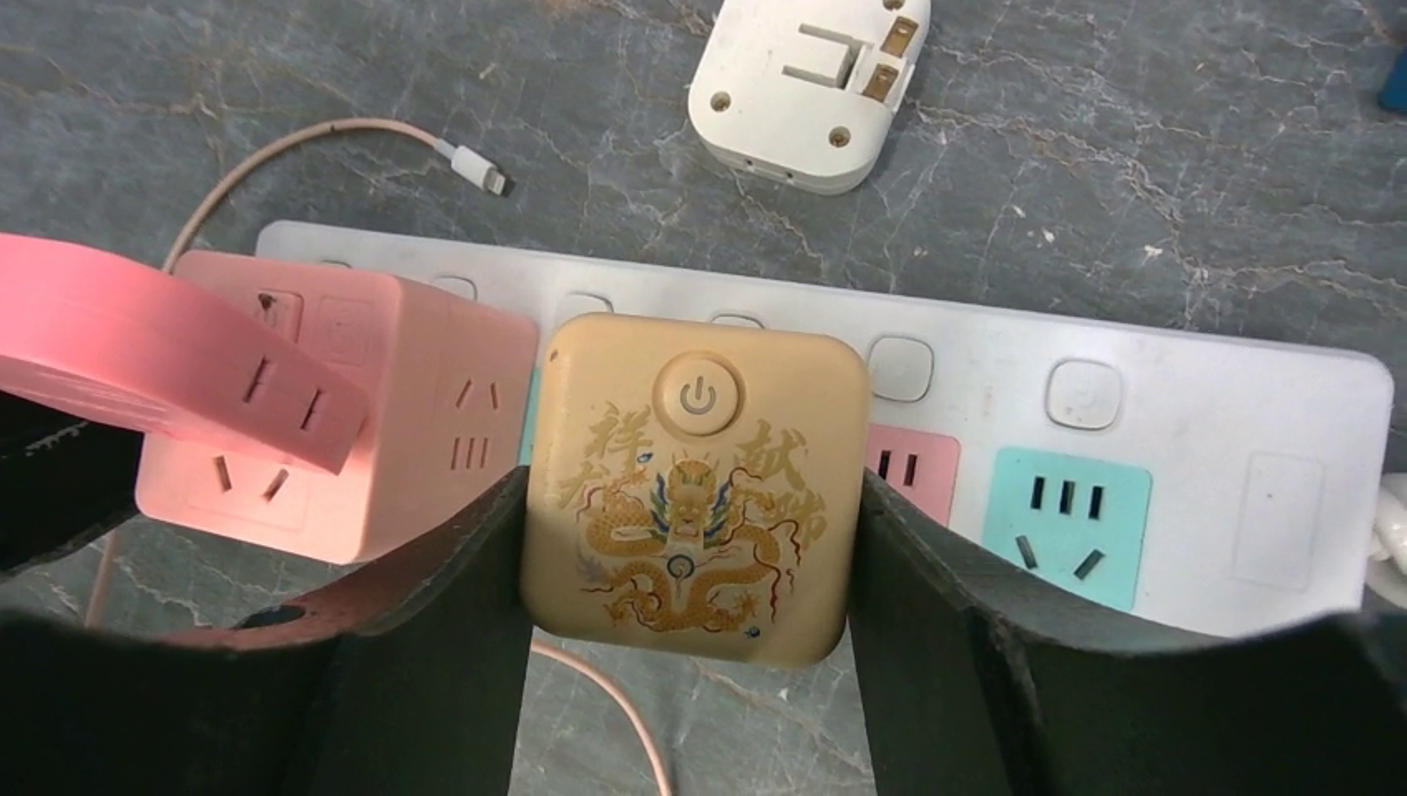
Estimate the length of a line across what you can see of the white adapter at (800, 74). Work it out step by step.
True span ≈ 5.7 cm
Edges: (707, 46), (898, 105)
Span in pixels = sqrt((898 - 707)^2 + (105 - 46)^2) = 200 px
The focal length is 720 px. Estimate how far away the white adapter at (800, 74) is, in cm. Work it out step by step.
Depth = focal length * true span / span in pixels = 720 * 5.7 / 200 = 20.5 cm
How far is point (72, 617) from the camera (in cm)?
26.8
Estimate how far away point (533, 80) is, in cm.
23.5
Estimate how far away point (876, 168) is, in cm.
20.9
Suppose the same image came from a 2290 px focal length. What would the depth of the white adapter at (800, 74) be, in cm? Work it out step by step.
Depth = focal length * true span / span in pixels = 2290 * 5.7 / 200 = 65.3 cm
